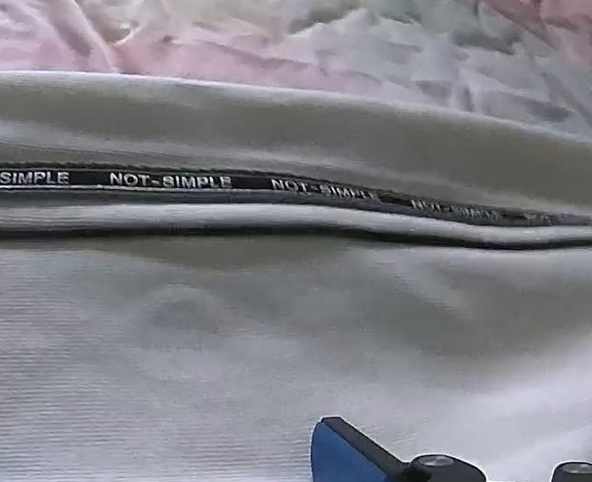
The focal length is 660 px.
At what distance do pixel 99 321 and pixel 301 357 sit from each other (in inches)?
2.35

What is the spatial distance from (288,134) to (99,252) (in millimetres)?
86

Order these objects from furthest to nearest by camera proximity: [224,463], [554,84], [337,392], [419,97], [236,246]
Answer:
[554,84]
[419,97]
[236,246]
[337,392]
[224,463]

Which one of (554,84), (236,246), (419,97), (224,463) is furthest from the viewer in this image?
(554,84)

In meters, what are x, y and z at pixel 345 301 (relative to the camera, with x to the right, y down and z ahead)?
(0.016, 0.019, 0.210)

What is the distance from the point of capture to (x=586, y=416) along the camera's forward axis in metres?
0.19

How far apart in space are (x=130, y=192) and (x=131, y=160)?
1.5 centimetres

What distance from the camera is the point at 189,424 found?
164mm

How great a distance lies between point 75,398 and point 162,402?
0.02 metres

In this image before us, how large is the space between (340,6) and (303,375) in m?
0.36

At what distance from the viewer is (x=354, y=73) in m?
0.39

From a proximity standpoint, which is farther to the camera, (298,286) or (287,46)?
(287,46)

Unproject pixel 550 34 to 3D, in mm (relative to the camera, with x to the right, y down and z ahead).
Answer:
(224, -173, 519)

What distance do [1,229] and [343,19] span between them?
13.07 inches

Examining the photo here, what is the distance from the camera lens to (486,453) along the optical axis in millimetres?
171

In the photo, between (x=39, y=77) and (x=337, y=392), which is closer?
(x=337, y=392)

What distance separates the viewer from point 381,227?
229mm

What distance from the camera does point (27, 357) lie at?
167 mm

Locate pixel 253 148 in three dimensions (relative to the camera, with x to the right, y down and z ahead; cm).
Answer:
(-1.5, -3.4, 24.1)

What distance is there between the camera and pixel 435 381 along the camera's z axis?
19.8 cm

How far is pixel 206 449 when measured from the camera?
0.16 meters

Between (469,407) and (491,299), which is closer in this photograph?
(469,407)

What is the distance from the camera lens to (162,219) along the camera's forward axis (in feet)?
0.69
